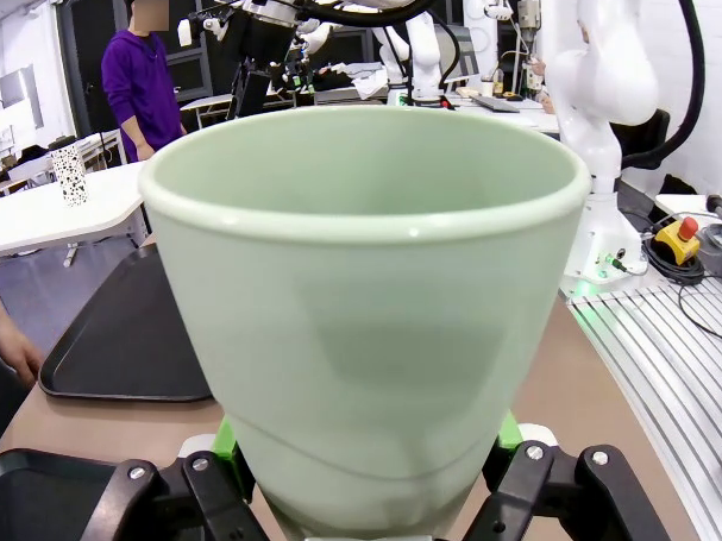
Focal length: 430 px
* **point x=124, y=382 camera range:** 0.37 metres
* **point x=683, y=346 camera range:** 0.54 metres
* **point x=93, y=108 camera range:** 4.16 metres
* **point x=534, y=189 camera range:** 0.09 metres
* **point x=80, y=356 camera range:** 0.41 metres
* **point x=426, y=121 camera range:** 0.11 metres
